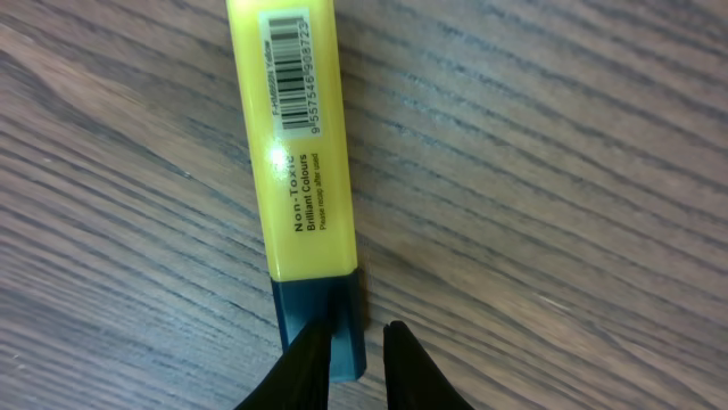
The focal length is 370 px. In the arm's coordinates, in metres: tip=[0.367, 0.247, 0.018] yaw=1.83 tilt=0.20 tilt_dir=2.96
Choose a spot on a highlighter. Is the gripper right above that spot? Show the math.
Highlighter: pixel (284, 29)
Going straight down, the gripper lands at: (358, 327)
Gap right in the picture ≈ -0.015 m
Gap up in the picture ≈ 0.074 m
Picture right, in the arm's axes = (cos(yaw), sin(yaw)) = (cos(1.83), sin(1.83)) = (-0.256, 0.967)
Picture up, in the arm's axes = (-sin(yaw), cos(yaw)) = (-0.967, -0.256)
Move = gap right * picture right + gap up * picture up = -0.015 * (-0.256, 0.967) + 0.074 * (-0.967, -0.256) = (-0.068, -0.033) m
New position = tip + move = (0.367, 0.247) + (-0.068, -0.033) = (0.299, 0.214) m
Length of the move = sqrt((-0.068)^2 + (-0.033)^2) = 0.076 m
Lined up (within 0.02 m)? 0.076 >= 0.02, so no
